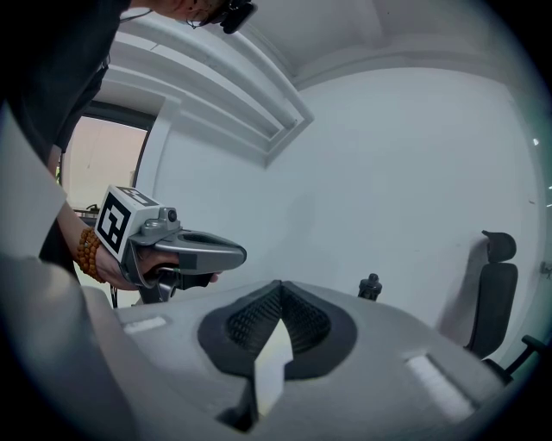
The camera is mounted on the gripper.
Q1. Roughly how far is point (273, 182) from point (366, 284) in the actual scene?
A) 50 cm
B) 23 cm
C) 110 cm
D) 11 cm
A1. C) 110 cm

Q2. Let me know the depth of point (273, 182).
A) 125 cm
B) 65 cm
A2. A) 125 cm

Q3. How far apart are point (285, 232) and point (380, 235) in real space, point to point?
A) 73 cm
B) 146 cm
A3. A) 73 cm

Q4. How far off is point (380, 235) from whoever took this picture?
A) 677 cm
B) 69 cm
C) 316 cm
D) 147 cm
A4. B) 69 cm

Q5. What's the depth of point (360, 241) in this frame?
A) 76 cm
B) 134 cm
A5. A) 76 cm

